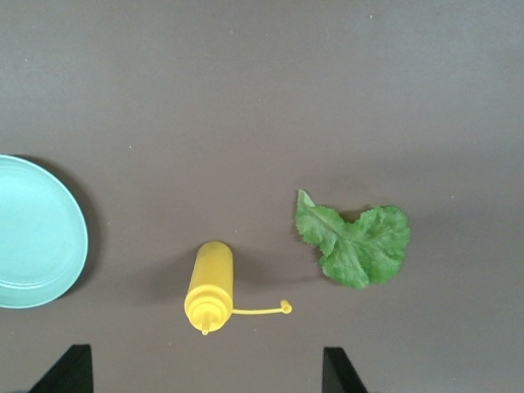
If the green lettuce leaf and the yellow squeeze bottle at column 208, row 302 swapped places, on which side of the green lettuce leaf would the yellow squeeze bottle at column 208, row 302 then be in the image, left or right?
right
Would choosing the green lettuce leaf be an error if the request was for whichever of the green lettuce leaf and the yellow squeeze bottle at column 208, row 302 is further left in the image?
yes
